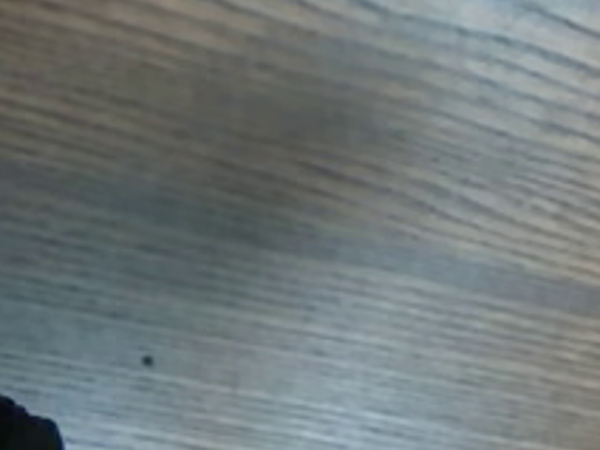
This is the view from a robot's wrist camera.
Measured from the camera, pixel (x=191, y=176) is 0.238 metres away.
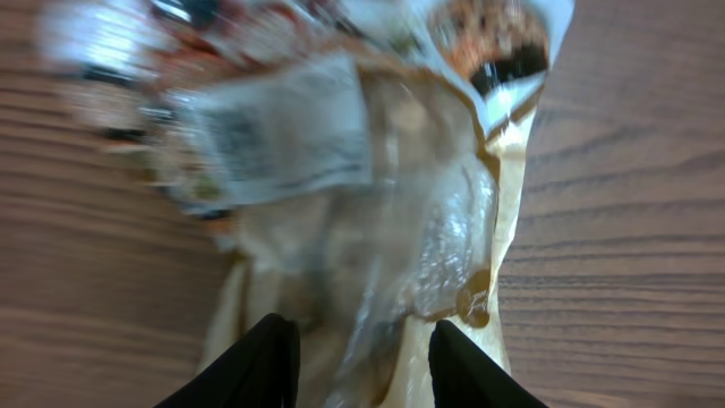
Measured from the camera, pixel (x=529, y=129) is 0.146 metres away.
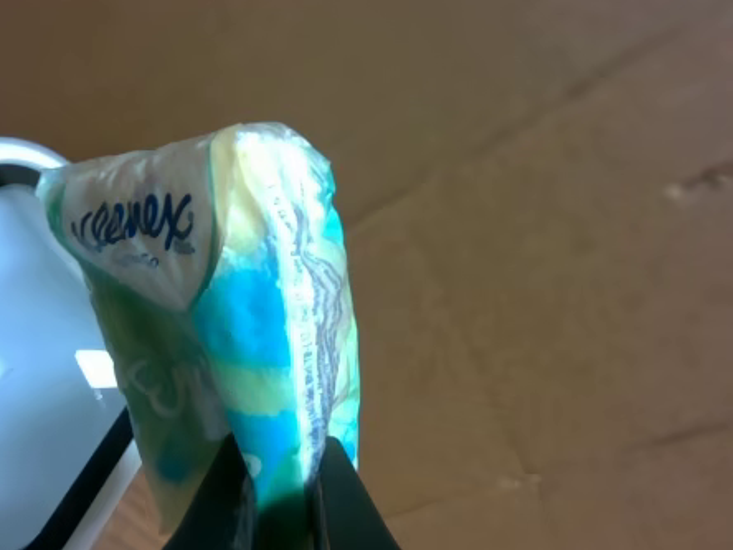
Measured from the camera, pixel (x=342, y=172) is 0.190 metres away.
